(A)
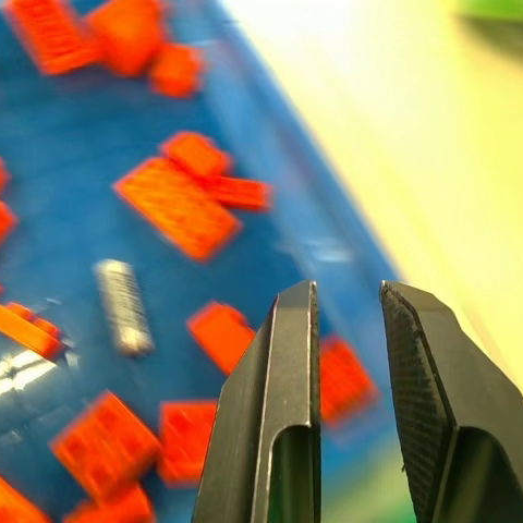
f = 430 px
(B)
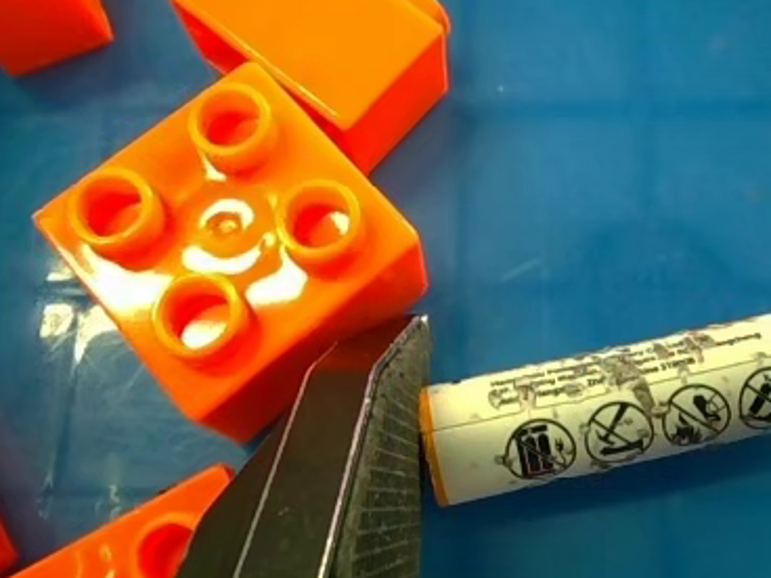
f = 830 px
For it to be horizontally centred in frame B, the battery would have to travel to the left.
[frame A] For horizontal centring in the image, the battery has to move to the right.
